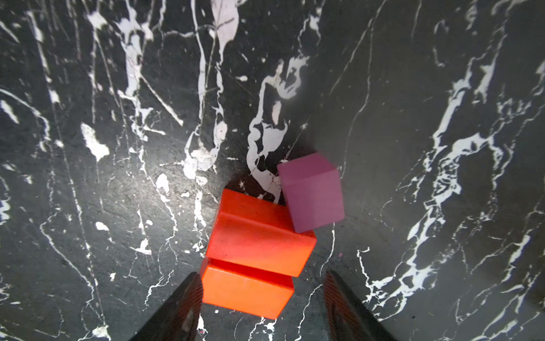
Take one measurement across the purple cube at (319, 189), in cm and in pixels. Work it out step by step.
Physical span: about 3.0 cm
Edges: (285, 199), (340, 183)
Span in the image = sqrt((340 - 285)^2 + (199 - 183)^2) = 57 px
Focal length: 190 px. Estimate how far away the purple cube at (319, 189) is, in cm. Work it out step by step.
Distance = focal length * physical span / span in the image = 190 * 3.0 / 57 = 10.0 cm
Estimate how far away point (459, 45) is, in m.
0.110
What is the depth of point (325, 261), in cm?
15.8
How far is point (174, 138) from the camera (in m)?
0.114
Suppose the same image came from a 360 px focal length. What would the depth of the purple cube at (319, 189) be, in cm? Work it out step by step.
Distance = focal length * physical span / span in the image = 360 * 3.0 / 57 = 18.9 cm
